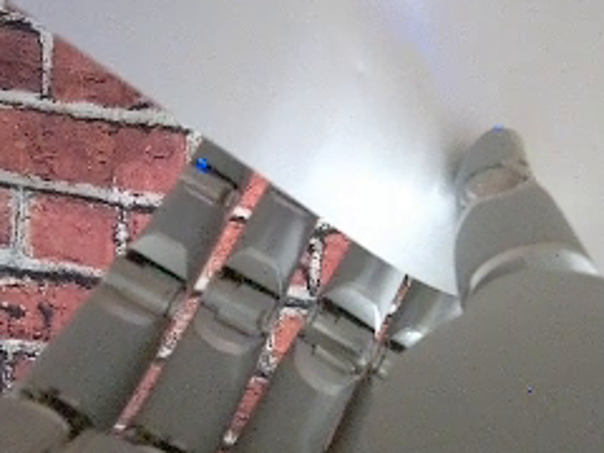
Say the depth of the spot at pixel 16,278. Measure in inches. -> 20.9 inches.
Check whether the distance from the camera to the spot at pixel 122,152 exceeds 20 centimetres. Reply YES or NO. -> YES.
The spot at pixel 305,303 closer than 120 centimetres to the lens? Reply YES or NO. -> YES.
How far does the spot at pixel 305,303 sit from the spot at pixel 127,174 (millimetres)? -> 201 millimetres.
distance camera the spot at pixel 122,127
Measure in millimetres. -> 559 millimetres.
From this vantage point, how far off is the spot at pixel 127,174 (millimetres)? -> 551 millimetres.
